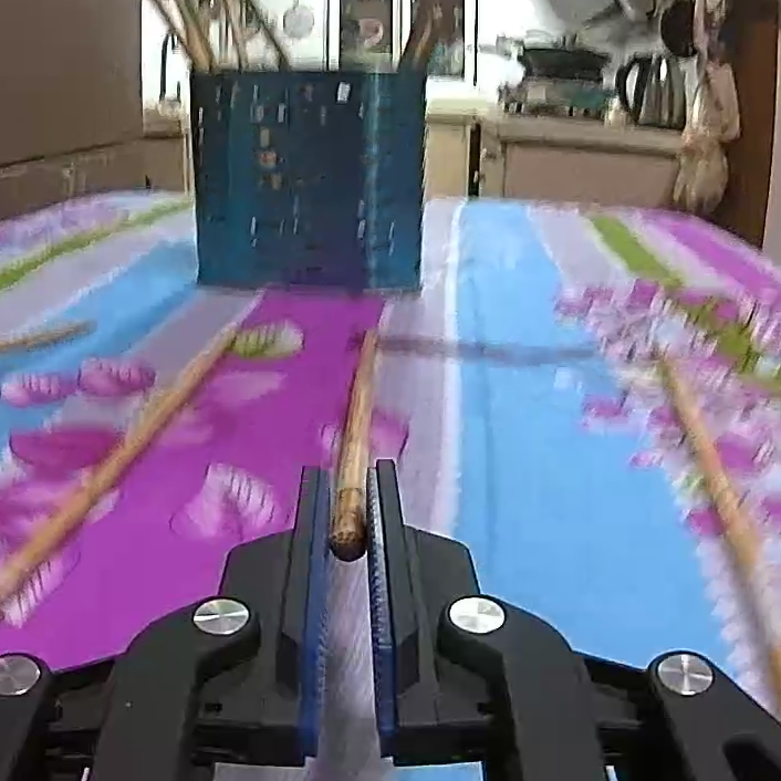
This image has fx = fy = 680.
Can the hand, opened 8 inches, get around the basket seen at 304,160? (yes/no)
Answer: Yes.
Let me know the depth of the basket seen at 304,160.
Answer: 0.394 metres.
